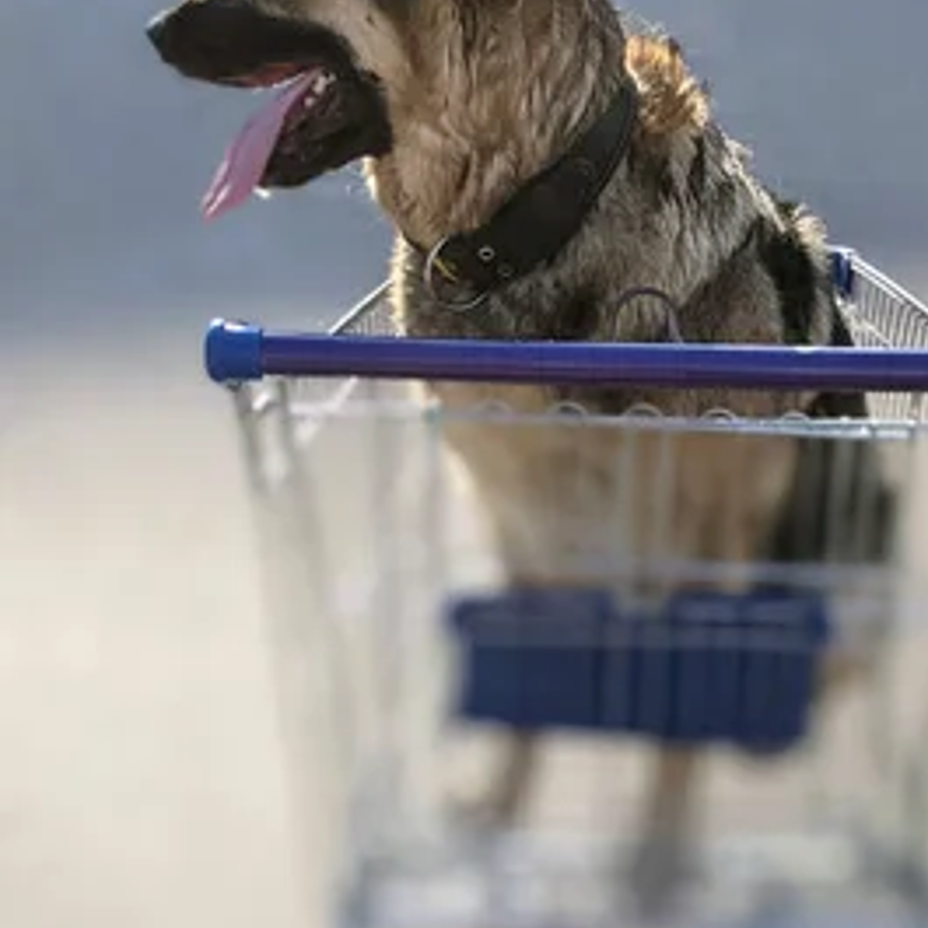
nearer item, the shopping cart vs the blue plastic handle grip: blue plastic handle grip
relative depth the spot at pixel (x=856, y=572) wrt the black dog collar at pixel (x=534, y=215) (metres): 0.64
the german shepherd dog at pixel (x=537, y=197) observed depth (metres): 1.57
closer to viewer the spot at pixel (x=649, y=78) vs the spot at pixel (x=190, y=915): spot at pixel (x=649, y=78)
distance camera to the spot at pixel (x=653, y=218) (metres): 1.55
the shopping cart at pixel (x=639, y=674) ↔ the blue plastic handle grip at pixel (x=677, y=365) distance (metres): 0.74
